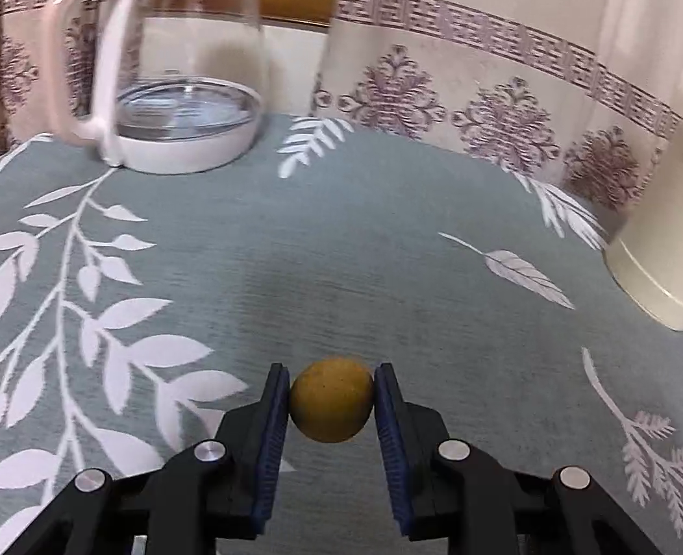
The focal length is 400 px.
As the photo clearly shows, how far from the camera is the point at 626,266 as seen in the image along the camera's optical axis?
310 millimetres

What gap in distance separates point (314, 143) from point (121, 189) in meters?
0.18

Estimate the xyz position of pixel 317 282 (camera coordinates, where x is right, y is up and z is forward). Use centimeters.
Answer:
(-1.4, -0.3, 22.3)

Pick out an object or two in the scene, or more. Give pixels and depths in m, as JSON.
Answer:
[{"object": "small round yellow-brown fruit", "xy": [332, 400], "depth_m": 0.115}, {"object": "white handle", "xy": [117, 52], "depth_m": 0.217}, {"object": "grey-green leaf-print tablecloth", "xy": [215, 267], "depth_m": 0.214}]

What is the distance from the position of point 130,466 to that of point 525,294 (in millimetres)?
252

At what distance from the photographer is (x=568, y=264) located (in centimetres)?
30.9

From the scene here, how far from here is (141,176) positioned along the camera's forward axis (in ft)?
0.90

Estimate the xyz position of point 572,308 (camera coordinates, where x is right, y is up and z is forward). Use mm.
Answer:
(169, -22, 256)

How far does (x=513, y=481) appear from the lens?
0.07 metres

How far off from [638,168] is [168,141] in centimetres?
59.9

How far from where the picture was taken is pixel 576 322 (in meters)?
0.24

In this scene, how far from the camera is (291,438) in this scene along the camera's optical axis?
15.1 cm

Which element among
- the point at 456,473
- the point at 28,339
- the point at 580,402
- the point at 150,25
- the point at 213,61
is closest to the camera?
the point at 456,473

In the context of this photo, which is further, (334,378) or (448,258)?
(448,258)

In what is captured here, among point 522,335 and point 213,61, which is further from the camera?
point 213,61

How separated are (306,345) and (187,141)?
0.614 feet

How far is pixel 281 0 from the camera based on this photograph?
1.327 feet

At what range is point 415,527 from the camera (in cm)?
6.6
